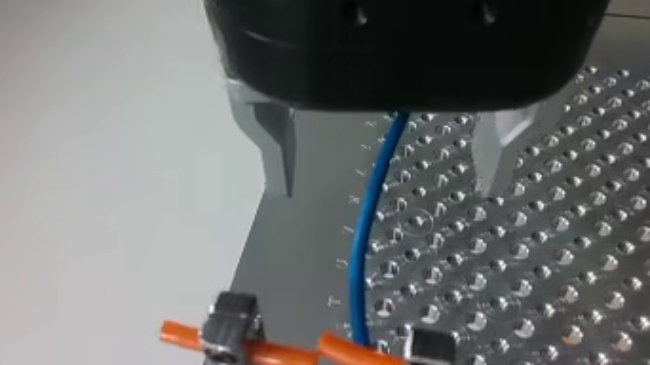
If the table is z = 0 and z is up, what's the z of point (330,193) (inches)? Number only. 0.0
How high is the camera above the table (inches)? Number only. 9.2
